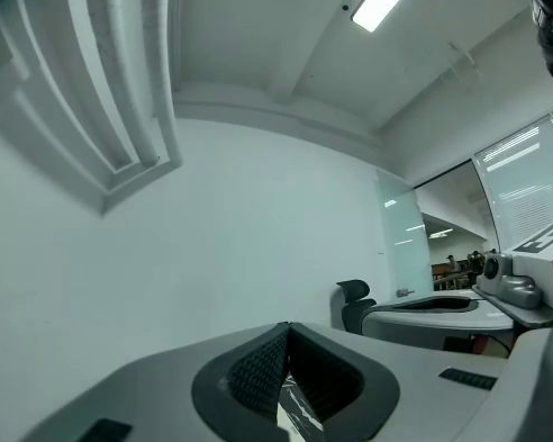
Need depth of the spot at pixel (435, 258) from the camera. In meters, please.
Roughly 3.949 meters.
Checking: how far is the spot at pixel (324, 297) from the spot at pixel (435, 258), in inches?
Roughly 210.5 inches.
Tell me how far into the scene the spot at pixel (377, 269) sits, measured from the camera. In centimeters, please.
Roughly 143.8 centimeters.
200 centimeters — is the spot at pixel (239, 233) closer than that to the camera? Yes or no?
Yes.
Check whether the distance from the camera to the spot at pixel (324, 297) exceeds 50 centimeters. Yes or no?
Yes.
